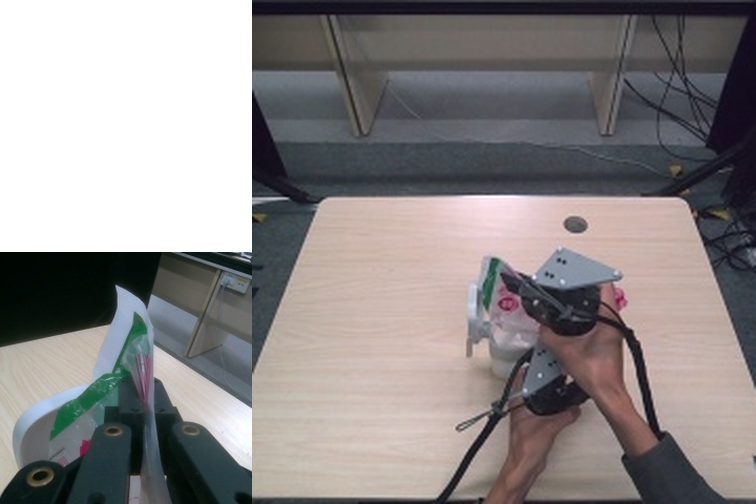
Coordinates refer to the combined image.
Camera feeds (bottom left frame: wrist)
shallower of the surface at x=175, y=459 and the surface at x=88, y=398: the surface at x=175, y=459
lens-to-surface at x=39, y=407 distance: 12.9 cm
the surface at x=166, y=379 or the surface at x=192, y=450 farther away: the surface at x=166, y=379
camera-to-surface at x=61, y=330 distance: 98.8 cm
the surface at x=175, y=459 distance from the surface at x=192, y=450: 0.9 cm
camera-to-surface at x=148, y=263 distance: 119.0 cm
